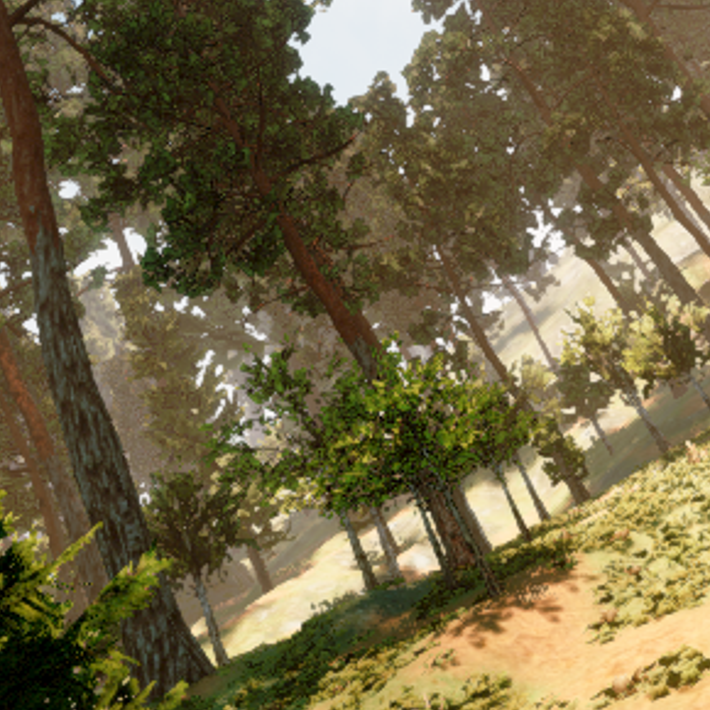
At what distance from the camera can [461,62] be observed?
41.0 meters

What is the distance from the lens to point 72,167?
3090cm

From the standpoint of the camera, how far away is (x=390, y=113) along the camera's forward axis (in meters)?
40.8

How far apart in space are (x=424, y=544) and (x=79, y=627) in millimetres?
42807

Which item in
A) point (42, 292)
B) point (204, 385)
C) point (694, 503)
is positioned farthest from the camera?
point (204, 385)

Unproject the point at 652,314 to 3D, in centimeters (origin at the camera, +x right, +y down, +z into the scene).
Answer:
(1179, -180, 3107)

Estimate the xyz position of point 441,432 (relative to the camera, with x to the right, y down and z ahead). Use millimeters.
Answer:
(1898, 1493, 17596)

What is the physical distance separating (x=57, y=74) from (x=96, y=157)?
4722 centimetres

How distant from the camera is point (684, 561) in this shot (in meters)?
16.3

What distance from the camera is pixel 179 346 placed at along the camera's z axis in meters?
57.6

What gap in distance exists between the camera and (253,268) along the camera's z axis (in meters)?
24.6

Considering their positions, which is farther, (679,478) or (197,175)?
(197,175)

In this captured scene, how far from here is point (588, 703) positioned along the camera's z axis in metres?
11.8

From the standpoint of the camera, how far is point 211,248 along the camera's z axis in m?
24.1

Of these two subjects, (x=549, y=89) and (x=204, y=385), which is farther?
(x=204, y=385)

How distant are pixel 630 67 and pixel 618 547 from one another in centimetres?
2905

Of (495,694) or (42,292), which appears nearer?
(495,694)

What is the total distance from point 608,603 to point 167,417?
42.5 metres

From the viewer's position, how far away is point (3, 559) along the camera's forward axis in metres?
4.97

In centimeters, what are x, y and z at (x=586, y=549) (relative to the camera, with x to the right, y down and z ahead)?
(496, 393, 1781)

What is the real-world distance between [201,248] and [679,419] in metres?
27.1

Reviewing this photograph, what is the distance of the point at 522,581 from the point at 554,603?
4.10ft

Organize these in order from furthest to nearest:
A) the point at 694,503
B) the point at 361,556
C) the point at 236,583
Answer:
the point at 236,583
the point at 361,556
the point at 694,503
